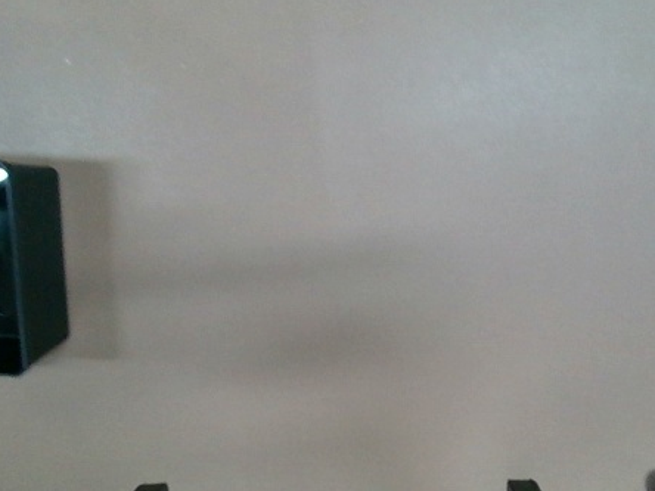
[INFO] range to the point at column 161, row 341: 74.0 centimetres.
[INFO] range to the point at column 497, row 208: 65.1 centimetres.
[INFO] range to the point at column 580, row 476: 68.3 centimetres.
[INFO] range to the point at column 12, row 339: 74.0 centimetres.
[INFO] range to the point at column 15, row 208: 63.1 centimetres.
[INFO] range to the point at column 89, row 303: 74.5 centimetres.
